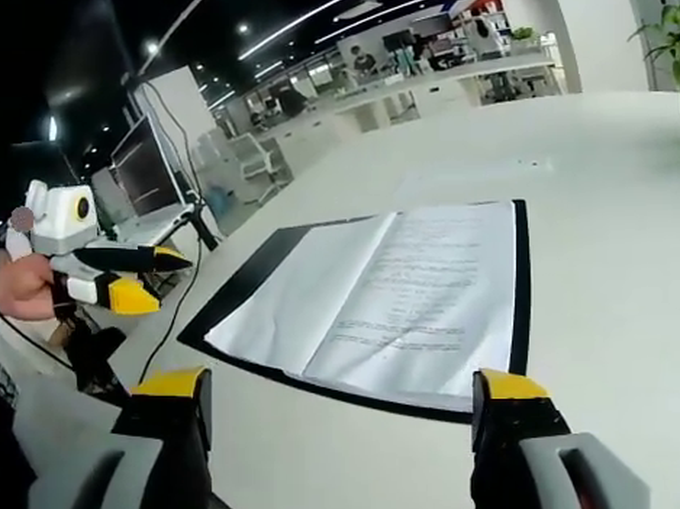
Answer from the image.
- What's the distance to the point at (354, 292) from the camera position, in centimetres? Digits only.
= 35
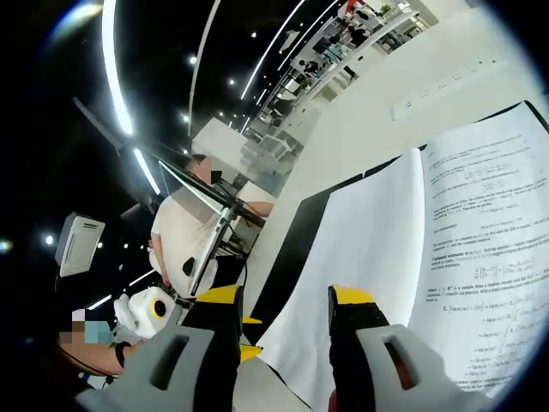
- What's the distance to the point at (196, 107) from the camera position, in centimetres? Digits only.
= 350
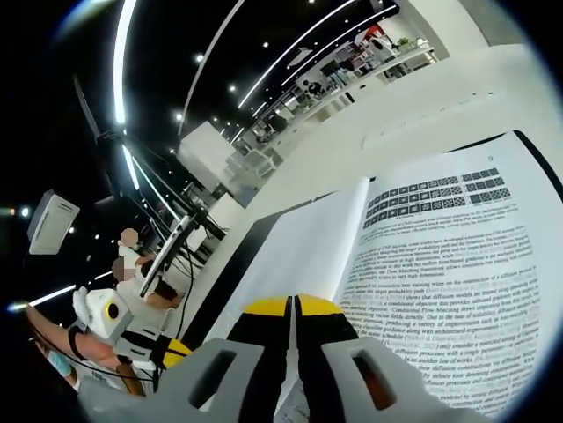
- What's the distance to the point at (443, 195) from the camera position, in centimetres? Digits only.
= 10
